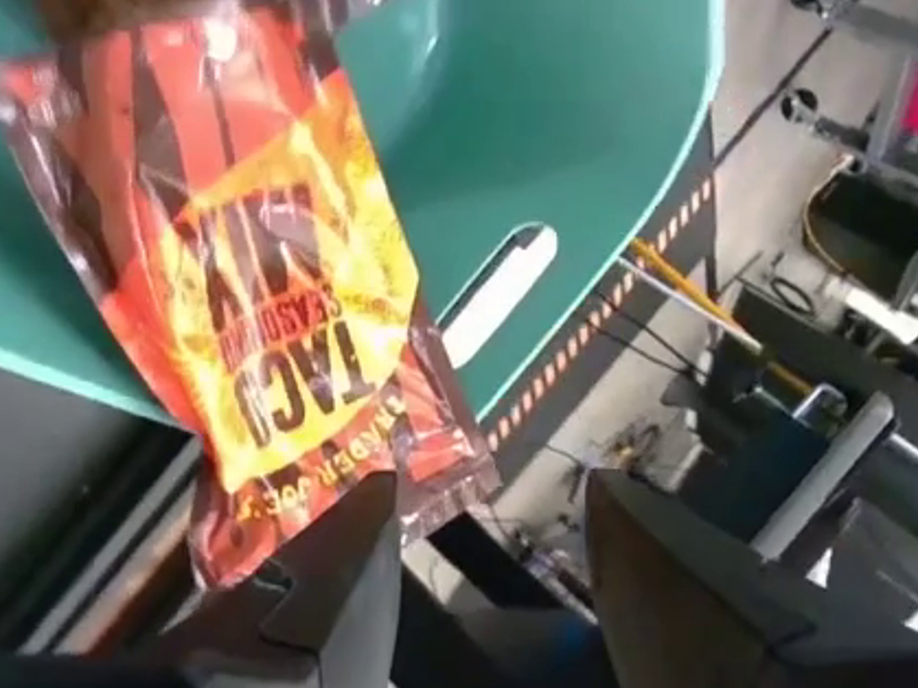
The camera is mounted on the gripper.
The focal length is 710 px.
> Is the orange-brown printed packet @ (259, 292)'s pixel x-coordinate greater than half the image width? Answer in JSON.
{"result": "no"}
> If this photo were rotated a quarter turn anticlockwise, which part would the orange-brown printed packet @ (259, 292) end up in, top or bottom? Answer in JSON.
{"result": "bottom"}
